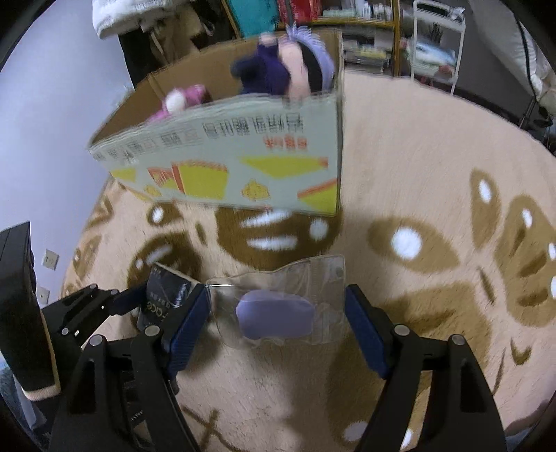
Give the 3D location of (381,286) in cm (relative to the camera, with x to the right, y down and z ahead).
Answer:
(7.9, 4.2, 14.6)

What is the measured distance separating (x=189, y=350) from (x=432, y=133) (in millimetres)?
306

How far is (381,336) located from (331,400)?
0.100 m

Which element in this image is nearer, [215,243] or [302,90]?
[302,90]

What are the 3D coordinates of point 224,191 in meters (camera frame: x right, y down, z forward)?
(-0.045, -0.033, 0.176)

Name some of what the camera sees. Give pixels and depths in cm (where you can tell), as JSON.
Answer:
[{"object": "black block", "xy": [17, 296]}, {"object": "pink plush", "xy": [181, 99], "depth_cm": 15.8}, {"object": "clear plastic bag", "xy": [312, 278]}, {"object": "white rack", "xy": [438, 41]}, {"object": "round beige rug", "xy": [417, 156], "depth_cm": 18.2}, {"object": "tissue pack", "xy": [163, 296], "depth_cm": 15.0}]

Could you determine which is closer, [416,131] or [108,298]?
[108,298]

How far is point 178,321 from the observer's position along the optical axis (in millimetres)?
81

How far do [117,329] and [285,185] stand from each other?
25.4 cm

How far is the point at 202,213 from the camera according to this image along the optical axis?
0.214 metres

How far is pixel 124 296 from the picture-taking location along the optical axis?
0.460 feet

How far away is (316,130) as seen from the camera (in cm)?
9.8

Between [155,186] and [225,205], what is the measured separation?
8.0 cm

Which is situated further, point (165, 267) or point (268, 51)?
point (165, 267)

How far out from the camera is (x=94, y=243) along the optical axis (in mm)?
275

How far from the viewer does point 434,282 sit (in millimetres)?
134

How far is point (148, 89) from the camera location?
0.203m

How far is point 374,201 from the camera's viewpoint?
0.572ft
